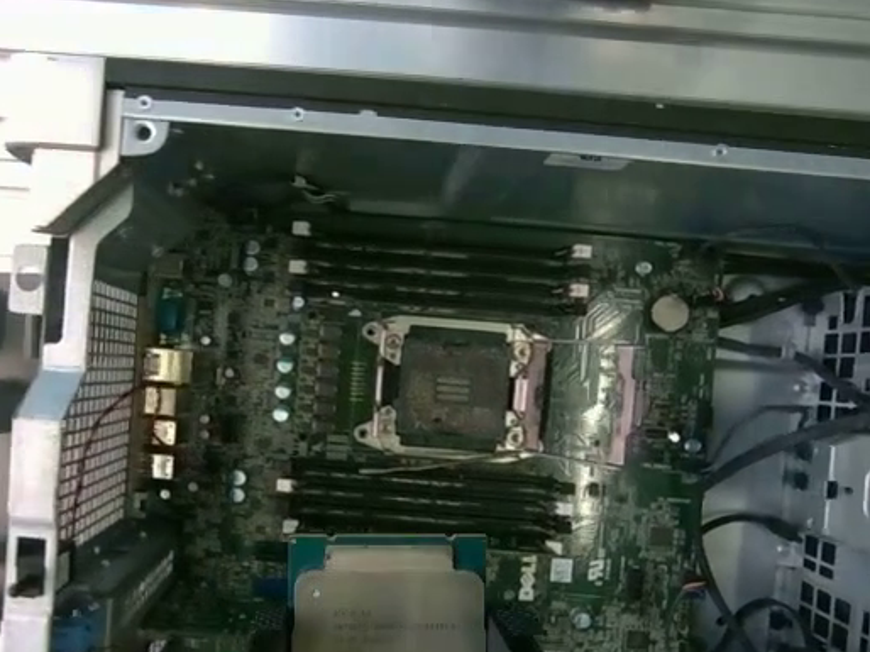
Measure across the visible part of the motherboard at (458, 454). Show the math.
True size: about 30.3 cm
Opposite edges: (142, 432), (697, 472)
Apparent size = sqrt((697 - 142)^2 + (472 - 432)^2) = 556 px
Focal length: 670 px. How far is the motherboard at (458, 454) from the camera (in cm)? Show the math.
Depth = focal length * true size / apparent size = 670 * 30.3 / 556 = 36.5 cm
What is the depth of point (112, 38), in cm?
38.6
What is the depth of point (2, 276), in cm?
38.4
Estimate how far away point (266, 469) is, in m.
0.37
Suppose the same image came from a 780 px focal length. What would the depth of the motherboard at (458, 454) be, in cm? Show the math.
Depth = focal length * true size / apparent size = 780 * 30.3 / 556 = 42.5 cm
